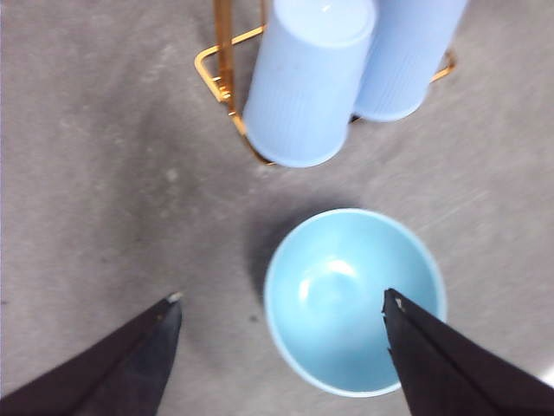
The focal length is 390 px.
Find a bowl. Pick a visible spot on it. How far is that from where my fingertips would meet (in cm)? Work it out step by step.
Where the fingertips would meet: pixel (286, 303), depth ≈ 12.3 cm
Bowl: pixel (333, 268), depth ≈ 31.8 cm
Ahead = object depth − fingertip depth = 31.8 − 12.3 = 19.5 cm
Right of the fingertips ≈ 4.0 cm
Down from the fingertips ≈ 1.9 cm
Straight-line distance = √(ahead² + right² + down²) = √(19.5² + 4.0² + 1.9²) = 20.0 cm
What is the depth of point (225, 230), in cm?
32.9
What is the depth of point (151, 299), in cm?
30.5
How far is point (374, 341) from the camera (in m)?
0.292
